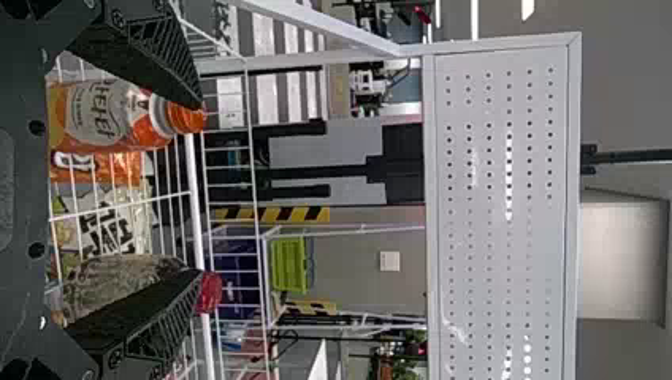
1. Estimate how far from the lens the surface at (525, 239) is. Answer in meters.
approx. 0.451 meters
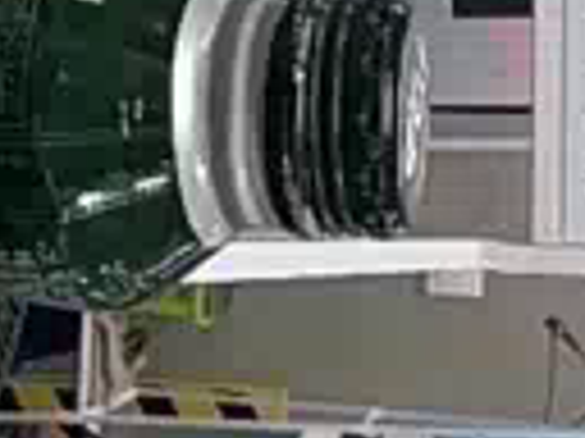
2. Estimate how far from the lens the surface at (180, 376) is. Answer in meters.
approx. 2.290 meters
